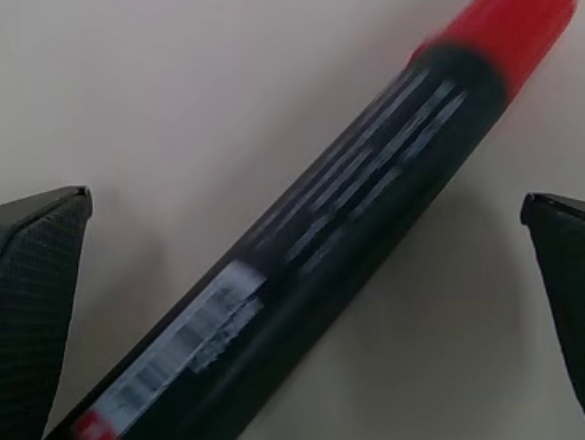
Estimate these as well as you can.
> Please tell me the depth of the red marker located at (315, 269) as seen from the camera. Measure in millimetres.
86mm
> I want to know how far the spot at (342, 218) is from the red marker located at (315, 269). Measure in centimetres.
0.8cm
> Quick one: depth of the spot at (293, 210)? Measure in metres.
0.090m
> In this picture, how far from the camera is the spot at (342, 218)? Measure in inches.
3.5in
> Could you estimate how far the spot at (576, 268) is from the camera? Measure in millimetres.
86mm
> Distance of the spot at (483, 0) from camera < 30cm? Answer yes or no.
Yes
